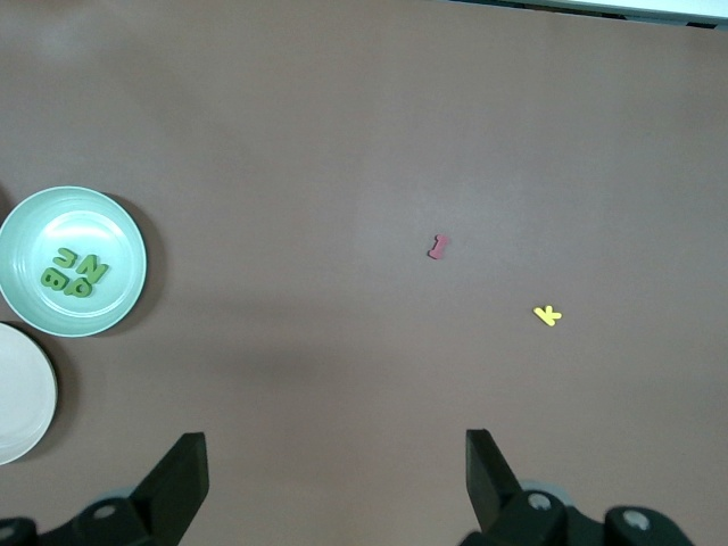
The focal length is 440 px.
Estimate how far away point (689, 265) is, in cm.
60.4
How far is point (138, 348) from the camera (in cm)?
60.5
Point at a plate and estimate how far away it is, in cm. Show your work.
Position in the image: (72, 247)
Endpoints: (73, 187), (73, 336)
Apparent size = 336 - 187 = 149 px
Real size ≈ 19.8 cm
Depth = focal length * real size / apparent size = 440 * 19.8 / 149 = 58.5 cm
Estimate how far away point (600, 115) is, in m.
0.596
